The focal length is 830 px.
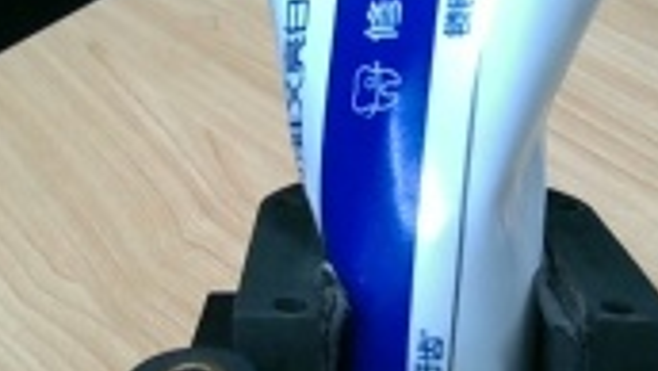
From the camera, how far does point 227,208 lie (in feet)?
1.22

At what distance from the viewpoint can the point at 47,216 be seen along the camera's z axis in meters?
0.38

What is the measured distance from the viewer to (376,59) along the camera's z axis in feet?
0.27

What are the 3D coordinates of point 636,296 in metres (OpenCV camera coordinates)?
(0.029, 0.011, 0.078)

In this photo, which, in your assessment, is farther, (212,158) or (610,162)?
(212,158)

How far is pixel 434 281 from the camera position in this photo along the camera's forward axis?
0.08m

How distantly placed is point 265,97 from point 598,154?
163 millimetres

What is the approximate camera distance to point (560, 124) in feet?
1.25

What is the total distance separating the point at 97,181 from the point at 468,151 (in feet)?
1.11

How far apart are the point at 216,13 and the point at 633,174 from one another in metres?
0.25

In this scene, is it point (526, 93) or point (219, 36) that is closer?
point (526, 93)

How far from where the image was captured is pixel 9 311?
1.146 ft

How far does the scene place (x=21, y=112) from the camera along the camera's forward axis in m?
0.44

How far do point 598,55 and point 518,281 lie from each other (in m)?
0.35

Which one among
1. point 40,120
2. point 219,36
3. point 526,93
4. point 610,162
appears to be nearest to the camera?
point 526,93

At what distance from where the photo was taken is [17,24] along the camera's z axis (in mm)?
672

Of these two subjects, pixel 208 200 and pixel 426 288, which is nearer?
pixel 426 288

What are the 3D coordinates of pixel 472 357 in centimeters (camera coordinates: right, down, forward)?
(1.4, 1.7, 7.9)

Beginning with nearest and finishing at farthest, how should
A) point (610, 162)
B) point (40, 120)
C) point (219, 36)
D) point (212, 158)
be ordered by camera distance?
point (610, 162) < point (212, 158) < point (40, 120) < point (219, 36)

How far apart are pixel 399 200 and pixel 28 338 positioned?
29.5 centimetres

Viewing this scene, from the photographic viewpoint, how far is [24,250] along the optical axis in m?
0.37

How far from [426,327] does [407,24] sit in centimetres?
2.9

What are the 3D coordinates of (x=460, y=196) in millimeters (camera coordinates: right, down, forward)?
(13, 1, 79)
